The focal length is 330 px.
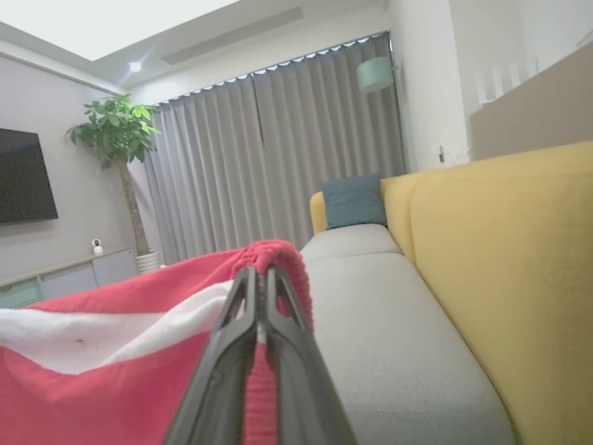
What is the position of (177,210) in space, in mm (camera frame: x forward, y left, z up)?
(3978, 1467, 152)

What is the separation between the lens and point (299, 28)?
3.600 meters

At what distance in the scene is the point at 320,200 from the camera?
112.36 inches

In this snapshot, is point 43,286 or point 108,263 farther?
point 108,263

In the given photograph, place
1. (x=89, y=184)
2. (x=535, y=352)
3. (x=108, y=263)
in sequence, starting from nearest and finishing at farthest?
(x=535, y=352) → (x=108, y=263) → (x=89, y=184)

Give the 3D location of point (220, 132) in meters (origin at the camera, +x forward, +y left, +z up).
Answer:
(3.820, 0.876, 1.030)

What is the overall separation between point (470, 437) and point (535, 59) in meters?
1.586

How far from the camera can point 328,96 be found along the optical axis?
3.616m

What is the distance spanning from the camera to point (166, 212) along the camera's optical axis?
400.2cm

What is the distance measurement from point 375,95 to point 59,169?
10.102ft

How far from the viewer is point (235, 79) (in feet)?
12.321

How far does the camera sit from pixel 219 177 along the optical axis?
3856mm

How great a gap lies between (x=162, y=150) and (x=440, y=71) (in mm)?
3141

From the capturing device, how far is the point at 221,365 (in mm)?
66

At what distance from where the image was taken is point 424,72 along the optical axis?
229.1cm

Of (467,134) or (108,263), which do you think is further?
(108,263)

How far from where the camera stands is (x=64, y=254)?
2626 mm

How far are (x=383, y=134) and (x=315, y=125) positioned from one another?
2.284 ft

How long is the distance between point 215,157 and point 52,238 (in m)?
1.908

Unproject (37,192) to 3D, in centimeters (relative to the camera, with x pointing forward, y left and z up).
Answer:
(242.1, 204.3, 25.0)

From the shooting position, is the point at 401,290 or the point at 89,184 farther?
the point at 89,184

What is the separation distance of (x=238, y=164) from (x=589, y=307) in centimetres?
363.6

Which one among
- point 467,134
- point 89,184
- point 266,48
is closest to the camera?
point 467,134
